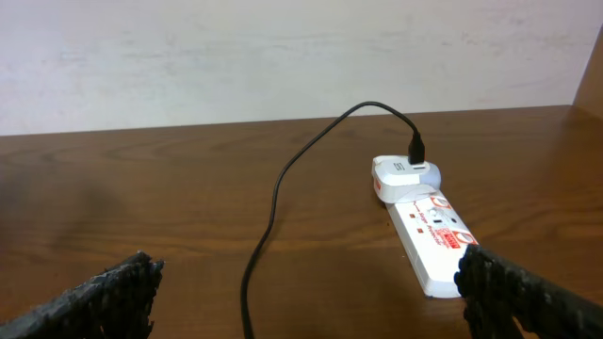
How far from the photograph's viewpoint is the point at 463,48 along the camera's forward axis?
553 mm

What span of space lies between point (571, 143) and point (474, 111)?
16.9 cm

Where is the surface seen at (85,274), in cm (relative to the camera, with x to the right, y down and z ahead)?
(-21.6, 10.8, 30.7)

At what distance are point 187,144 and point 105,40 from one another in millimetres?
230

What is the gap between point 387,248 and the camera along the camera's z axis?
0.313 m

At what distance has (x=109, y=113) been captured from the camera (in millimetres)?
602

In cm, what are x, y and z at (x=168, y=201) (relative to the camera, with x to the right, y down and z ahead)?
(-17.3, 4.4, 40.5)

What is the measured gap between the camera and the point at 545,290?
0.207ft

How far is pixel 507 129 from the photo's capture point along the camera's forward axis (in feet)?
1.728

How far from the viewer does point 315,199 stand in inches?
15.39

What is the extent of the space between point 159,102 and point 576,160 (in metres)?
0.694

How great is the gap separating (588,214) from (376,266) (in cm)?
25.6

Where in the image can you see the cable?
(276, 193)

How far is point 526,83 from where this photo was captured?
0.587 metres

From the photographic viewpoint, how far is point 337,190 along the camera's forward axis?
40.4 cm

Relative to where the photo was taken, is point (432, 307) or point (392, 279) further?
point (392, 279)

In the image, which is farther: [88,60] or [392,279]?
[88,60]

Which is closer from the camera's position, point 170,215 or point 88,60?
point 170,215

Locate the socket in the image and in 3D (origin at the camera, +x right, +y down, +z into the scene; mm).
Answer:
(428, 229), at (125, 59, 293)
